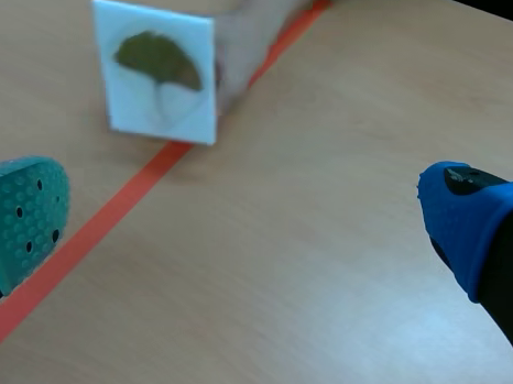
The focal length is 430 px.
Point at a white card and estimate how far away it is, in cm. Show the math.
Position in the image: (146, 107)
Endpoints: (101, 73), (214, 69)
Apparent size = √((214 − 101)² + (73 − 69)²) = 113 px
Real size ≈ 8.7 cm
Distance = focal length × real size ÷ apparent size = 430 × 8.7 ÷ 113 = 33.1 cm
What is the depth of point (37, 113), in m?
0.402
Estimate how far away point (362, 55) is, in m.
0.496
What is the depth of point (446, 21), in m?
0.556
